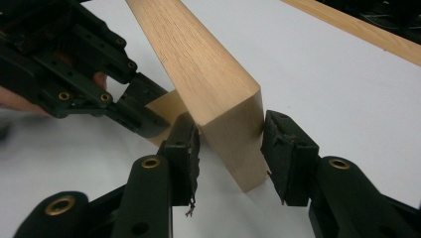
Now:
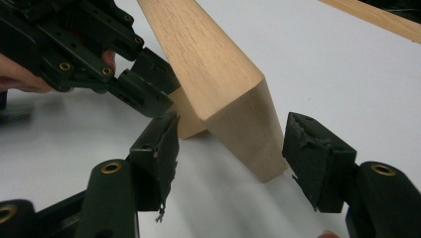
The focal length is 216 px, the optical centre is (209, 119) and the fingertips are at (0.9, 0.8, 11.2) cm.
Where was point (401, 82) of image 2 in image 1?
[374, 90]
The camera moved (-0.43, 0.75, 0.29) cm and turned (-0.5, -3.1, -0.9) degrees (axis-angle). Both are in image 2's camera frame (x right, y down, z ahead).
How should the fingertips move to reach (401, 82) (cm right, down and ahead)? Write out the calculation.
Same point in image 1: (374, 90)
Lens distortion: small
With the camera's turn undone = (374, 90) rotated by (0.5, 3.1, 0.9) degrees = (394, 90)
Disparity in y = 90 - 82 = 8 px, too small to triangulate
Estimated depth ≈ 23.6 cm
Right of the camera ≈ 21.2 cm
Down from the camera ≈ -4.1 cm
Offset = (right, down, depth) - fingertips = (21.2, -4.1, 23.6) - (0.9, 0.8, 11.2) = (20.3, -4.9, 12.4) cm
Between the fingers? no
